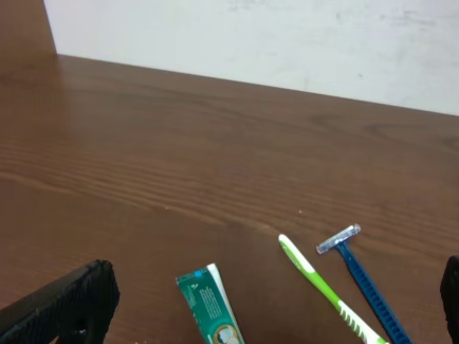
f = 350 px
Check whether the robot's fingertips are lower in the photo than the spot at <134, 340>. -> nope
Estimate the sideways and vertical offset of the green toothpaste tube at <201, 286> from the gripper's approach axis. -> left by 5.3 cm / down by 13.5 cm
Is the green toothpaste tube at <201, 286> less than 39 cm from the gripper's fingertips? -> yep
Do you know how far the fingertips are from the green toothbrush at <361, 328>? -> 18.7 cm
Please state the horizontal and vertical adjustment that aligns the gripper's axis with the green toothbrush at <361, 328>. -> right by 6.5 cm / down by 14.8 cm
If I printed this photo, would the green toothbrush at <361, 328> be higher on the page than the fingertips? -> nope
